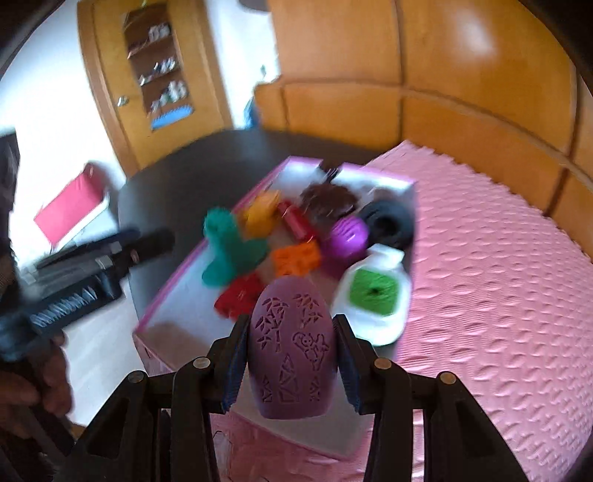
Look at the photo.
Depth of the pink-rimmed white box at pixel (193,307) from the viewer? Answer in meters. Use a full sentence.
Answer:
Seen from the camera, the pink-rimmed white box at pixel (193,307) lies at a depth of 0.191 meters.
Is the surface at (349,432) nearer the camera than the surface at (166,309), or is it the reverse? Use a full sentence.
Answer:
Of the surface at (349,432) and the surface at (166,309), the one in front from the camera's view is the surface at (349,432).
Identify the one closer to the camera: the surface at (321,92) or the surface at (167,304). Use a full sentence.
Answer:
Measured from the camera, the closer of the surface at (321,92) and the surface at (167,304) is the surface at (167,304).
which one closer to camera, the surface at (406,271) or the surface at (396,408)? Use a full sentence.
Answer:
Between the surface at (406,271) and the surface at (396,408), the one more in the foreground is the surface at (396,408).
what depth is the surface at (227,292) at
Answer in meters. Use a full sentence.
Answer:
From the lens, the surface at (227,292) is about 0.182 meters away.
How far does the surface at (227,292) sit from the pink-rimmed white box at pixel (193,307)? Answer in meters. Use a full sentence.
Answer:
The 3D distance between the pink-rimmed white box at pixel (193,307) and the surface at (227,292) comes to 0.041 meters.
